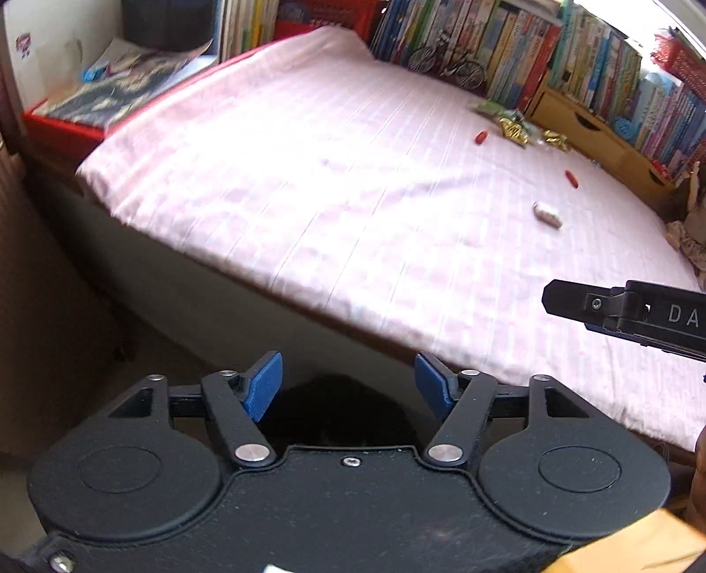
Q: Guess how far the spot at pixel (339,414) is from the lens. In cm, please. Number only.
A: 48.6
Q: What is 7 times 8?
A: 56
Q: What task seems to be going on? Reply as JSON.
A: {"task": "possibly picking up or tidying small items on a cloth-covered surface", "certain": false}
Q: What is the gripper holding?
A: Nothing
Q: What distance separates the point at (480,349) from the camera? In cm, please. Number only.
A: 24.1
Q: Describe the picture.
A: A black gripper with blue fingertips faces a surface covered in pale pink cloth, with a few small items scattered on it and rows of books along the back.
